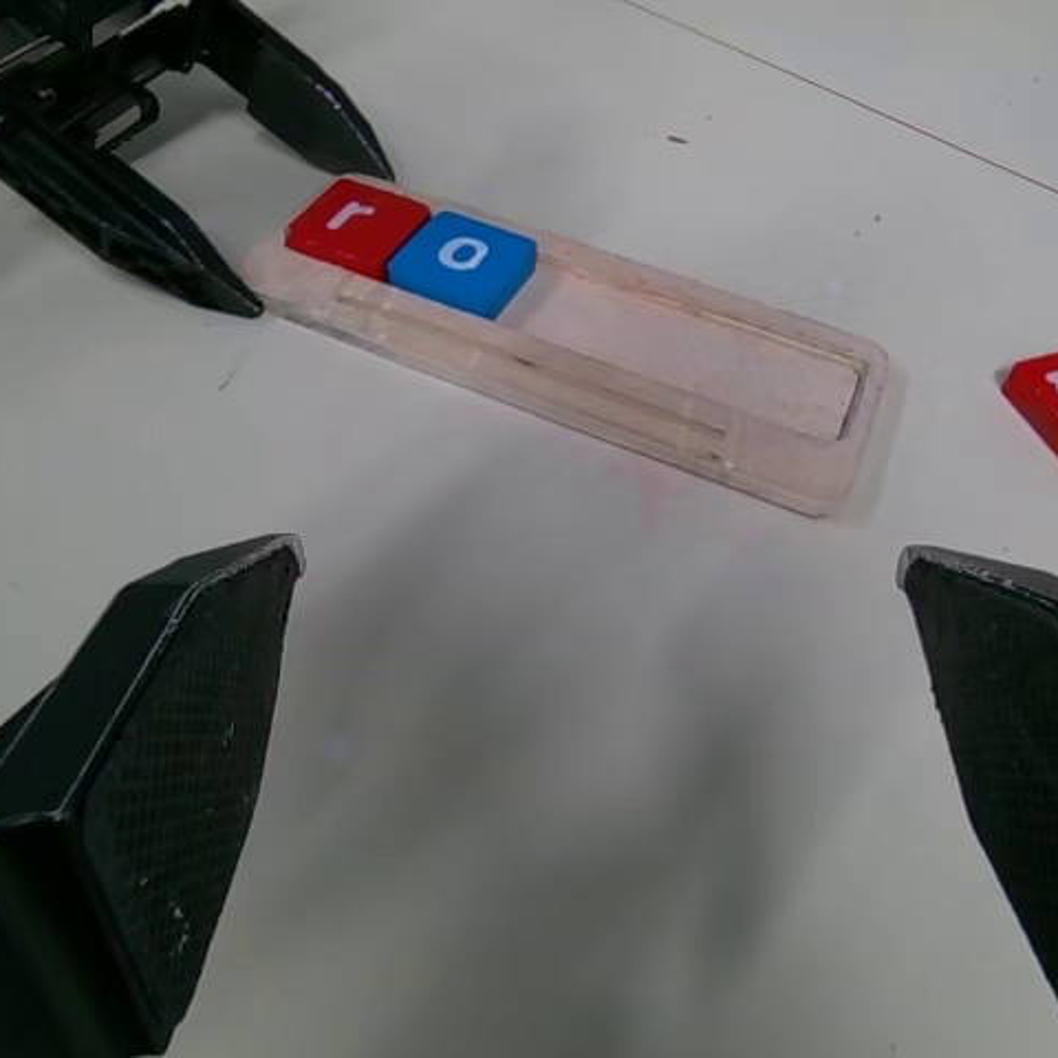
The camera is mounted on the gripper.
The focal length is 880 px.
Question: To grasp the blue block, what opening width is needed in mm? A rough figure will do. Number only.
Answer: 32

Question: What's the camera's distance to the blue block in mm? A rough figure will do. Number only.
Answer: 229

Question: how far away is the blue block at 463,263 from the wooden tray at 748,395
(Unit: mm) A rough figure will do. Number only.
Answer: 81

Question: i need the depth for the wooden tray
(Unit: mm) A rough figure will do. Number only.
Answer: 213

